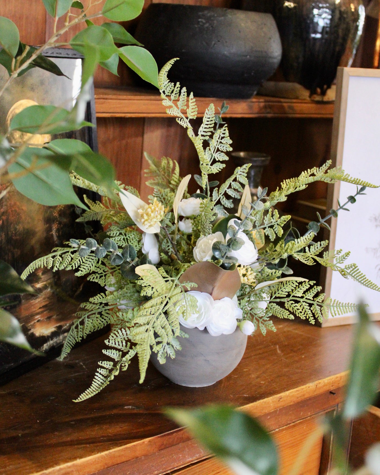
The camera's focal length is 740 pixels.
Could you figure out which of the black ceramic vessel @ <212, 47> and the white ranunculus flower @ <244, 250> is farther away? Format: JSON

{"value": "black ceramic vessel"}

What is the real-world size of the white ranunculus flower @ <244, 250> at its longest (millimetres)? A rough figure will do. Format: JSON

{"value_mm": 75}

Measure the black ceramic vessel @ <212, 47> for me, longest side. Use millimetres. A rough figure will do. Format: JSON

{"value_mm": 283}

